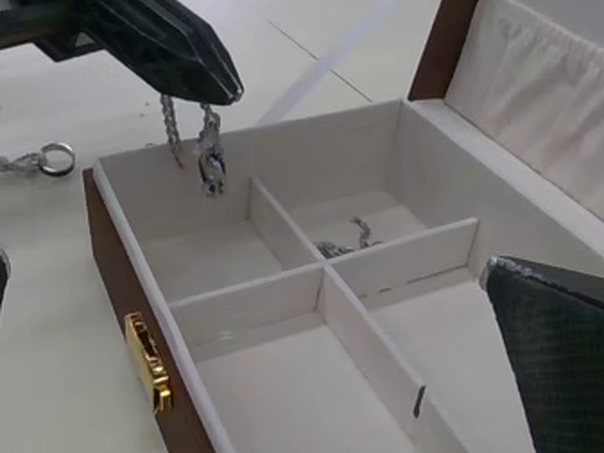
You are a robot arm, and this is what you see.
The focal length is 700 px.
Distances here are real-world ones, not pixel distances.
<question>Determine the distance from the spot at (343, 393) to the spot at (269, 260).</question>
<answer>8.2 cm.</answer>
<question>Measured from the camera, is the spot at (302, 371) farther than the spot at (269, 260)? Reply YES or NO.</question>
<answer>NO.</answer>
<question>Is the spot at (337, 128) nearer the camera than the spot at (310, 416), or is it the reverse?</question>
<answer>The spot at (310, 416).</answer>
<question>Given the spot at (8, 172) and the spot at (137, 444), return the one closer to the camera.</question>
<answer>The spot at (137, 444).</answer>
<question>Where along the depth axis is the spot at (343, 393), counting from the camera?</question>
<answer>28.0 cm.</answer>
